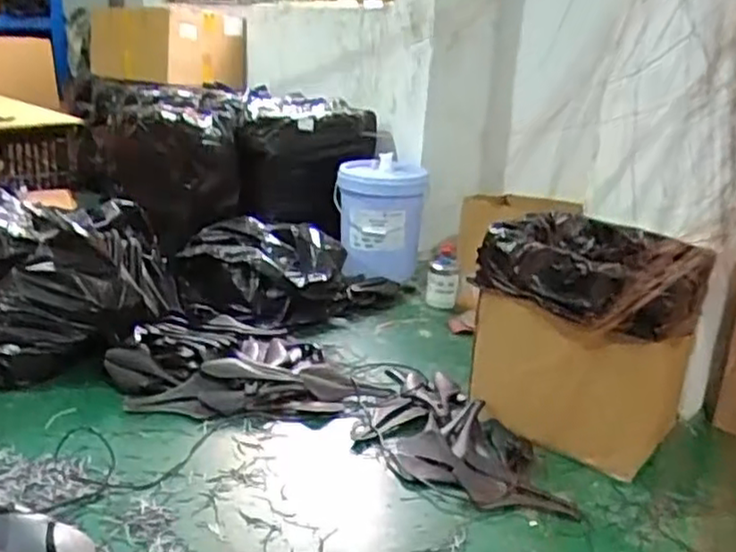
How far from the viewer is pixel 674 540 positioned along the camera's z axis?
3.969ft

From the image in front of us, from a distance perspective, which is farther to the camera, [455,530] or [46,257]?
[46,257]

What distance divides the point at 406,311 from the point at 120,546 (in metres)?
1.113

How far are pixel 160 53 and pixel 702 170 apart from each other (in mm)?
1664

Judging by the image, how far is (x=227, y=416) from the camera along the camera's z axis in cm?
144.9

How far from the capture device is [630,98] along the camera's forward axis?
164.6 cm

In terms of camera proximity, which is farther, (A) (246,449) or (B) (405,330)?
(B) (405,330)

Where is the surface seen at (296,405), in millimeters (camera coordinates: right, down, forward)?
(-152, 277, 1499)

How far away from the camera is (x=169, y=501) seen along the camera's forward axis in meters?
1.214

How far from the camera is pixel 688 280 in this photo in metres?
1.313

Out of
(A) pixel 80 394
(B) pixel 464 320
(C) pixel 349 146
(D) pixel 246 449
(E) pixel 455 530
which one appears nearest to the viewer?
(E) pixel 455 530

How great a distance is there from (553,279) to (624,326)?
0.150 m

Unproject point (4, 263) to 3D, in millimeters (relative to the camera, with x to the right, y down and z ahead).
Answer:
(-800, -26, 1517)

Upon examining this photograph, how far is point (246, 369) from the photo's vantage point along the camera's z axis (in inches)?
59.48

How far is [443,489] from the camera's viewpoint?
1.284m

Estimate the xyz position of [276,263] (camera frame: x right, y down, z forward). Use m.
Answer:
(-0.248, -0.033, 1.903)

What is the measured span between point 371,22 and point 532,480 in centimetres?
143.7

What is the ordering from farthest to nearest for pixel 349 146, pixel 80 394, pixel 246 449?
1. pixel 349 146
2. pixel 80 394
3. pixel 246 449

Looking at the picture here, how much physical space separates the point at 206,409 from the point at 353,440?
31.4 cm

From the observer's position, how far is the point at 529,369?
1.368 m

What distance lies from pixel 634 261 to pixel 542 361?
1.080 ft

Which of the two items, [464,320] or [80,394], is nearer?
[80,394]

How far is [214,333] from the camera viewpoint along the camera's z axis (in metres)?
1.595
